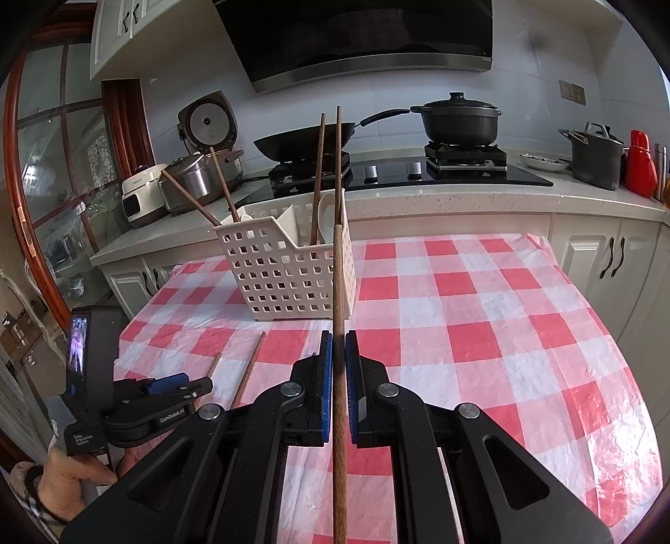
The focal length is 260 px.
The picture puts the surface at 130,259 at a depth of 687 mm.
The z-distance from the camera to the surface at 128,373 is 290 mm.
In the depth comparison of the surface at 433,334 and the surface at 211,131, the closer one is the surface at 433,334.
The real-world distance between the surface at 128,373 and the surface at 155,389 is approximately 159 mm.
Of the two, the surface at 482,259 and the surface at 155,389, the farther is the surface at 482,259.
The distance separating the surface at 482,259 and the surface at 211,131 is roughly 1103 mm.
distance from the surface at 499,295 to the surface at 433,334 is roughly 125 mm
